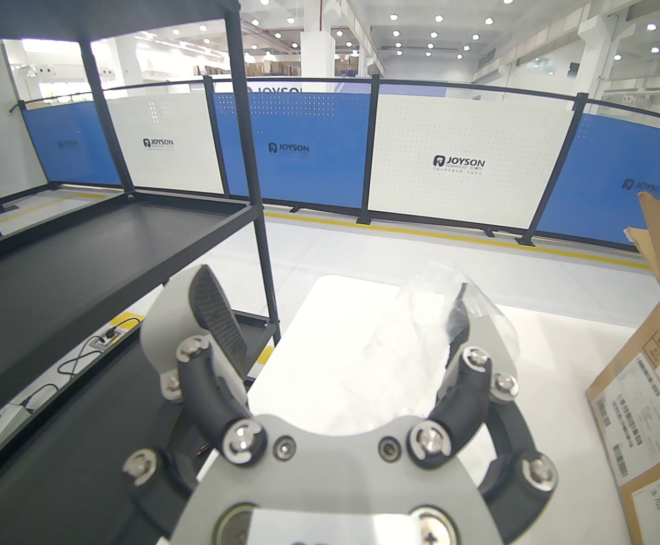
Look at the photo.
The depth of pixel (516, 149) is 1.9 m.
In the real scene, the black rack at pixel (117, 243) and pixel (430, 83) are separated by 2.2 m, point to point.
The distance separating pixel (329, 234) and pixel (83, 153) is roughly 3.1 m.
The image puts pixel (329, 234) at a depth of 2.2 m.
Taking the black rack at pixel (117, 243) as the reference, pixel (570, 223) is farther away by 1.6 m.
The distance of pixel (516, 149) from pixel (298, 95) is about 1.8 m.
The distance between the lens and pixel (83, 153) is 2.8 m.
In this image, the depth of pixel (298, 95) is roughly 2.0 m.
